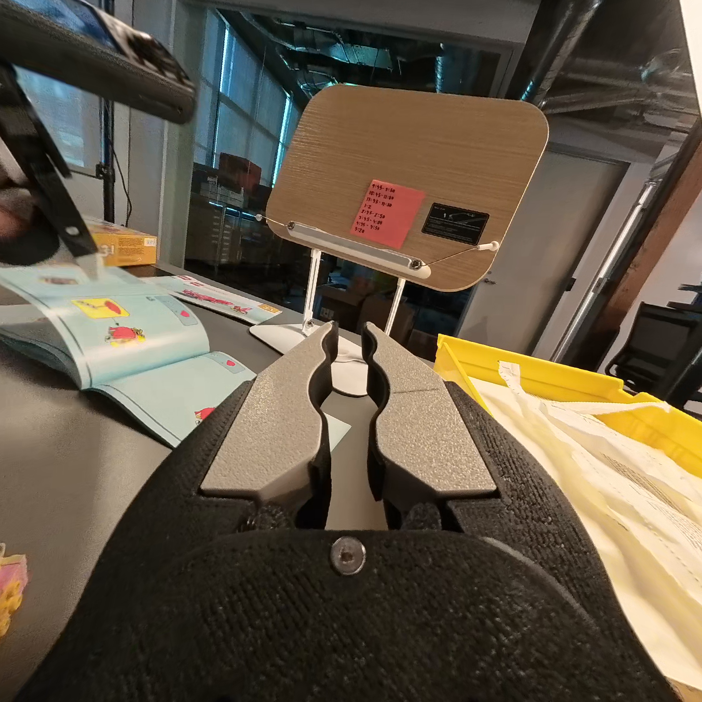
> Tell me how far into the scene the surface at x=511, y=314 sits, measured from the camera. Answer in a sentence.
It's about 3.75 m away.
> In this picture, how far from the camera is the surface at x=518, y=215? Answer in a sentence.
It's roughly 3.48 m from the lens.
> Is the surface at x=220, y=33 further away from the camera than the surface at x=640, y=515? Answer yes or no.
yes
